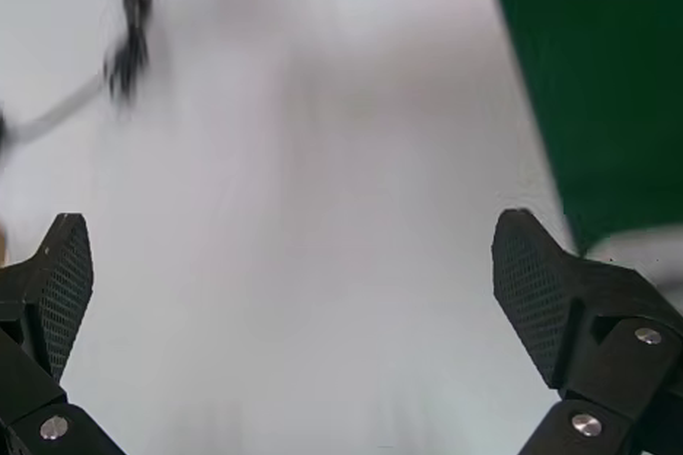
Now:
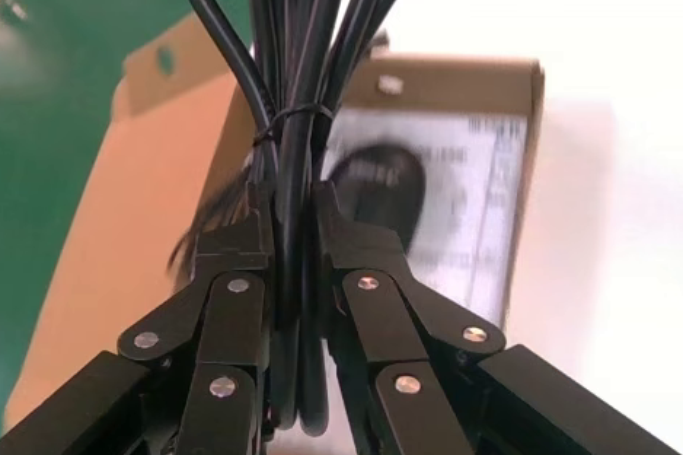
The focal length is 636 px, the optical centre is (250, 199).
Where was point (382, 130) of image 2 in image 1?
out of view
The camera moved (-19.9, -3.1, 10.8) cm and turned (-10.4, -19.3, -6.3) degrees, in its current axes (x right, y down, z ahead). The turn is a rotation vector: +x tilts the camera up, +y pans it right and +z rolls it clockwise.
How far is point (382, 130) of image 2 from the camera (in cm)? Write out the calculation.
Same point in image 1: out of view, so can't triangulate
Estimated depth ≈ 42.2 cm
